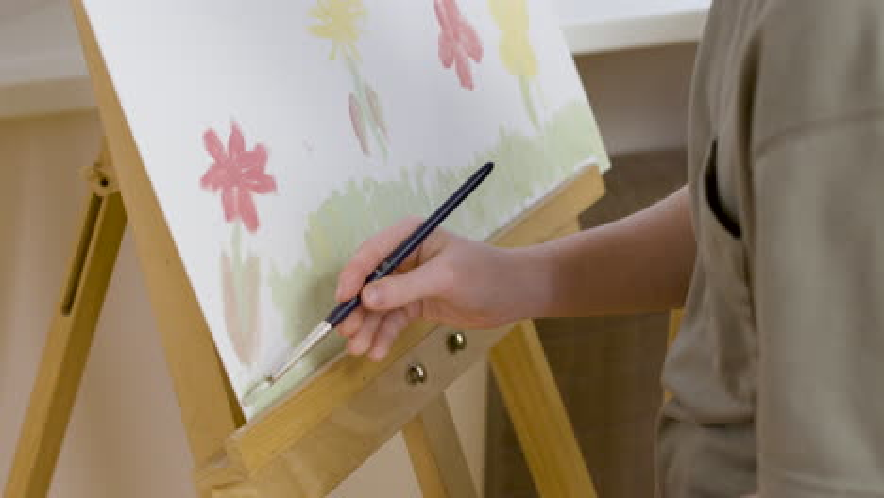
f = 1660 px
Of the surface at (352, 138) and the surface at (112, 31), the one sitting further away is the surface at (352, 138).
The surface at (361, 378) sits 0.98m from the camera.
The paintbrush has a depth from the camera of 0.94m.
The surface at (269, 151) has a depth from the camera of 0.95m.
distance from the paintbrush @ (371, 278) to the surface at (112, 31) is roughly 0.20m
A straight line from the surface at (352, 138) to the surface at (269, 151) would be 0.08m long.
